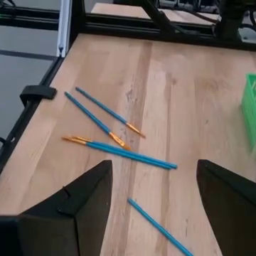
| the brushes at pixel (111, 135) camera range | 36.7 centimetres |
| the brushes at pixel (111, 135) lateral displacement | Left by 4.4 centimetres |
